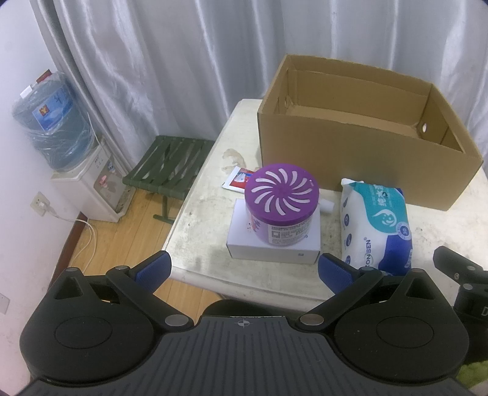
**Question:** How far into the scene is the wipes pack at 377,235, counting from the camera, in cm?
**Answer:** I'd estimate 21.1 centimeters.

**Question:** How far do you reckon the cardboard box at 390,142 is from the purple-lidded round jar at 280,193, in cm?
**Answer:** I get 17.0 centimeters.

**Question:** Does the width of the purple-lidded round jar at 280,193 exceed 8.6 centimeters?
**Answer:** no

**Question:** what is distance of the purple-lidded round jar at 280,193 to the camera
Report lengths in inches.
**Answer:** About 8.7 inches from the camera.

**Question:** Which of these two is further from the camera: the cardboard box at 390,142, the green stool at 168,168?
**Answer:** The green stool, I'd say.

